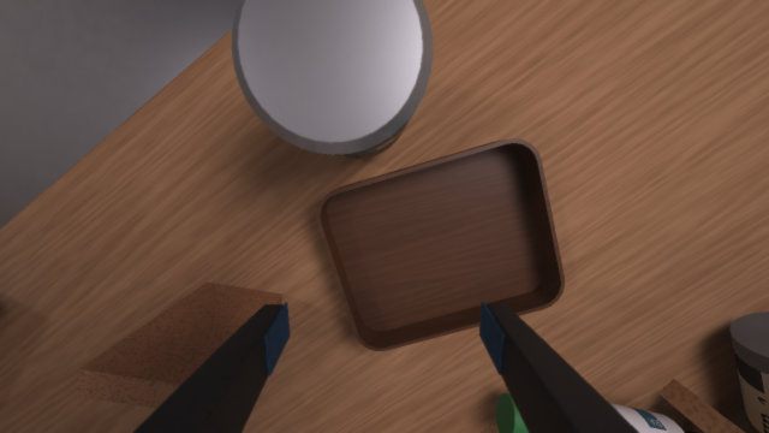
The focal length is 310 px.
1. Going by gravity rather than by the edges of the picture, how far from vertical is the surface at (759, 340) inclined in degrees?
Approximately 0°
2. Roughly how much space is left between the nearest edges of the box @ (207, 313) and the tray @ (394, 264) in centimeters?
Approximately 5.0 centimetres
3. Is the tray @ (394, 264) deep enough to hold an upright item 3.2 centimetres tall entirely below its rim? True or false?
False
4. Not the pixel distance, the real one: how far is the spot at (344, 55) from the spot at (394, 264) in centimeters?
Approximately 16.4 centimetres
